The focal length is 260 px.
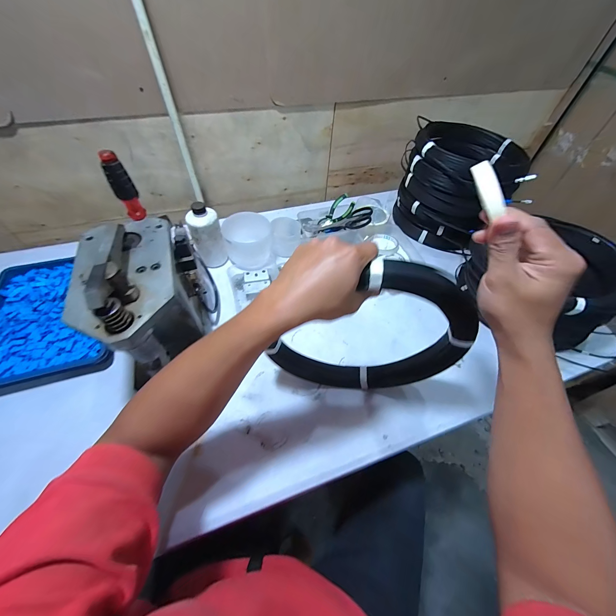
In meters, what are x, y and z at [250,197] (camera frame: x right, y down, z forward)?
(-0.202, -0.390, 0.914)

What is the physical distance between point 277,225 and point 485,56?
2.756 feet

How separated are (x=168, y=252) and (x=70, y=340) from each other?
12.87 inches

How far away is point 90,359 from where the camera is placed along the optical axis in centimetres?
50.2

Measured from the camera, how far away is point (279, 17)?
1.972 feet

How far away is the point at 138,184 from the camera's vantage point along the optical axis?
764 mm

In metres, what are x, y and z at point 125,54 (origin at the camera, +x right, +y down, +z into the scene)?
(-0.436, -0.606, 0.621)

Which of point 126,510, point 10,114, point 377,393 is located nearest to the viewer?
point 126,510

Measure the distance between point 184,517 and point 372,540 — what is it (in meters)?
0.365

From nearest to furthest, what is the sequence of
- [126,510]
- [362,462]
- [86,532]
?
[86,532] < [126,510] < [362,462]

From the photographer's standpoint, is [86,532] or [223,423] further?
[223,423]

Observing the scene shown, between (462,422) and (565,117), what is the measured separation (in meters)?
1.317

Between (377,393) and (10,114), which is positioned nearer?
(377,393)

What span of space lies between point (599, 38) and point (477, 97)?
16.93 inches

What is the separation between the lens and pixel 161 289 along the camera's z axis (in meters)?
0.368

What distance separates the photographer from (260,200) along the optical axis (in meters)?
0.931

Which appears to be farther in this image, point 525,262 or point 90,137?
point 90,137

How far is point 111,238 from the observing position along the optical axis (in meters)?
0.361

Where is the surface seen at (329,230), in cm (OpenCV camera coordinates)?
(6.0, -22.3, 74.5)

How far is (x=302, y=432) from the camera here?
46.0 cm

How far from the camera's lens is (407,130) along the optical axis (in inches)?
35.68

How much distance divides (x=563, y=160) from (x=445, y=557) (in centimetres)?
153.7

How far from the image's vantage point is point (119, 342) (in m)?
0.312
